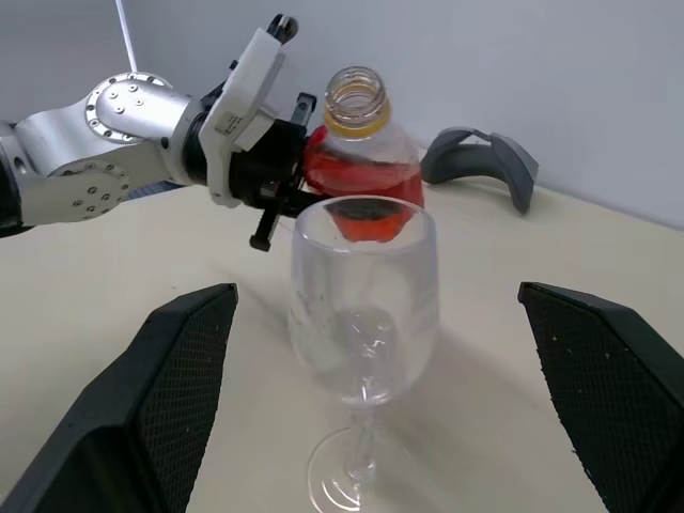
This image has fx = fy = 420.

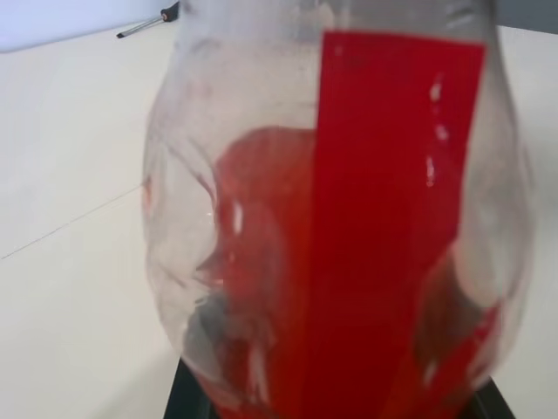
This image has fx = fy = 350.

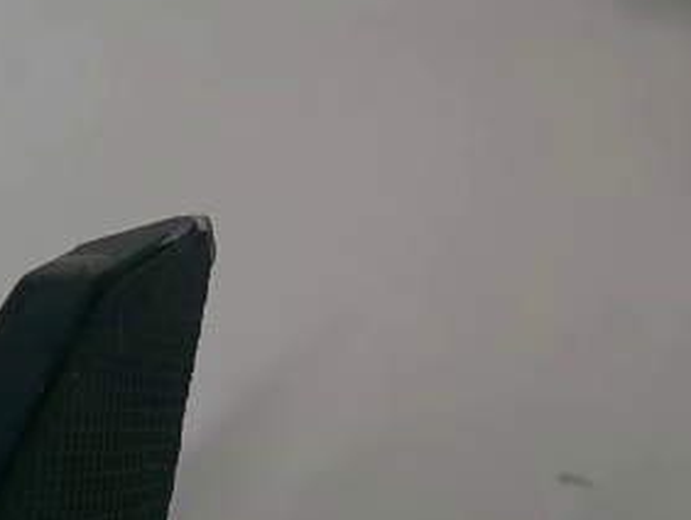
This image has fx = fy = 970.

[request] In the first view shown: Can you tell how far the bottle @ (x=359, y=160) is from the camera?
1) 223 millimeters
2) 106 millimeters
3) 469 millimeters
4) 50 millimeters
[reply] 1
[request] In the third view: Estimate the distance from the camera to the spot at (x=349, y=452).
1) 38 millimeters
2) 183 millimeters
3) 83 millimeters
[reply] 2
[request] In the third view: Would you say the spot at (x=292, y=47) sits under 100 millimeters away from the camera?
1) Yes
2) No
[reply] 2
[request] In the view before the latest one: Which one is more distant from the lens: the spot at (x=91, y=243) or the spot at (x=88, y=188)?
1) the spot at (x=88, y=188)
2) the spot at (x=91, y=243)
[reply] 1
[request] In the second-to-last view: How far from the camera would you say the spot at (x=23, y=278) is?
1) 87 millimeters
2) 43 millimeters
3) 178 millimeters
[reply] 3
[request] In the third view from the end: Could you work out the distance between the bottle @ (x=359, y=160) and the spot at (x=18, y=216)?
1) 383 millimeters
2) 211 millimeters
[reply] 2
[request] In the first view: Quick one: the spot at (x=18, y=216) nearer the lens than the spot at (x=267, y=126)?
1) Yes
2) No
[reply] 2
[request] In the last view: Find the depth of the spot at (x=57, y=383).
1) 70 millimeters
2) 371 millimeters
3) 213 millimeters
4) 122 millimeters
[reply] 1
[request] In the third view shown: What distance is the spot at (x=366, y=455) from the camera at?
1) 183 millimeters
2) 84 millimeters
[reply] 1
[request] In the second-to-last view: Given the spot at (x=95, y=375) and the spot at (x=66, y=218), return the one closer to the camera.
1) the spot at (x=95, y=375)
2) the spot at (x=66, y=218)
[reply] 1
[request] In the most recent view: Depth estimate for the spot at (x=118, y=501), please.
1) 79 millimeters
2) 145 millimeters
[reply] 1
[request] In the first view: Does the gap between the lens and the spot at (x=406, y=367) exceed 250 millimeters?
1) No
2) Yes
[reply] 1
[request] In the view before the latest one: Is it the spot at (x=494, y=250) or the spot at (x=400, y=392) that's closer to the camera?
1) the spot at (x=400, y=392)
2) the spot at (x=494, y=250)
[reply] 1
